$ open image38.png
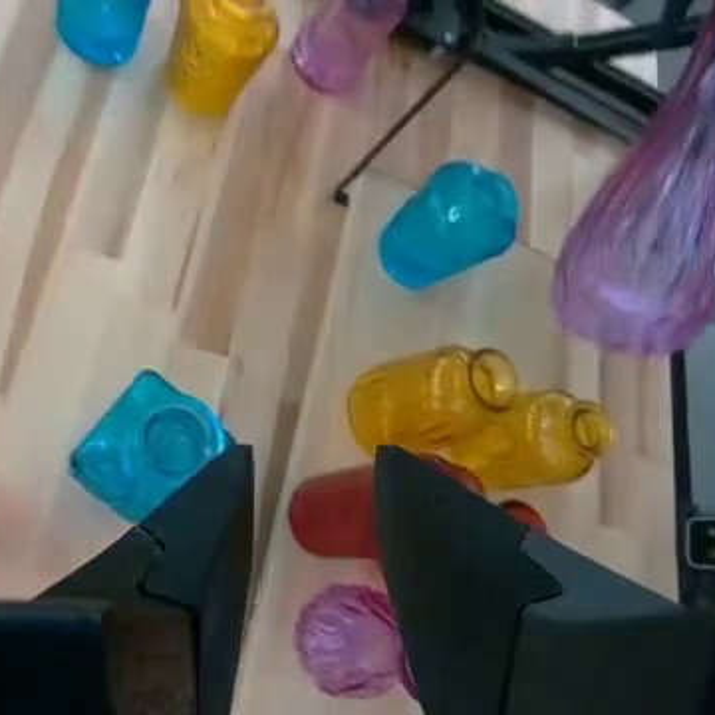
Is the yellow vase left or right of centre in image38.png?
left
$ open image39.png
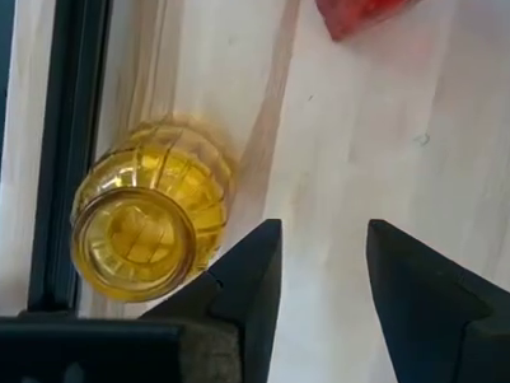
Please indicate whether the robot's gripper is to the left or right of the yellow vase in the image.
right
